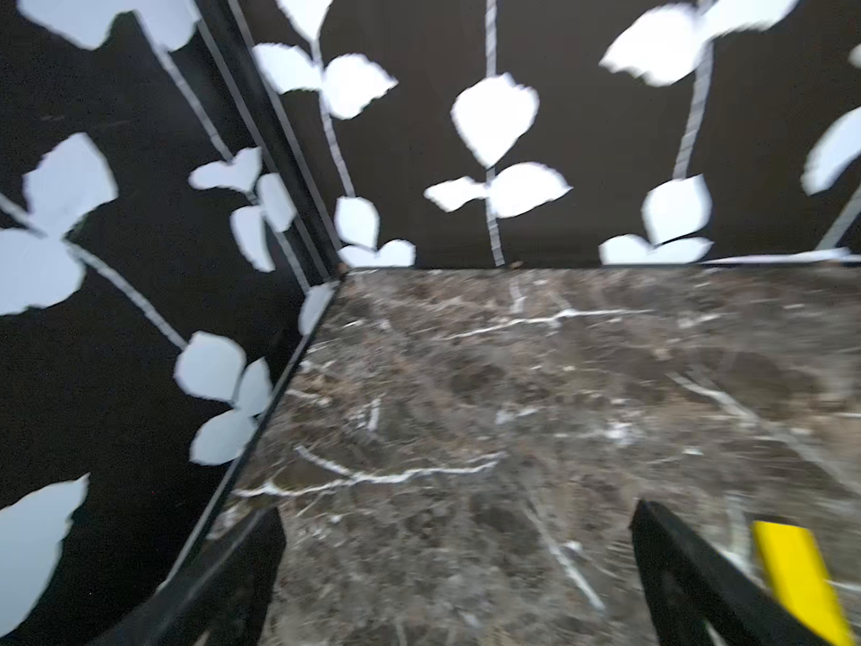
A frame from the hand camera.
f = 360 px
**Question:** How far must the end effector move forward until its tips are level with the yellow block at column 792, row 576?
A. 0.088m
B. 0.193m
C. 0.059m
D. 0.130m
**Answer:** A. 0.088m

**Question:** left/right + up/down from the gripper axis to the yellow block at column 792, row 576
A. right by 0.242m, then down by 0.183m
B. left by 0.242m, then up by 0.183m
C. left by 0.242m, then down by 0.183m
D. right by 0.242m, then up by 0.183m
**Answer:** A. right by 0.242m, then down by 0.183m

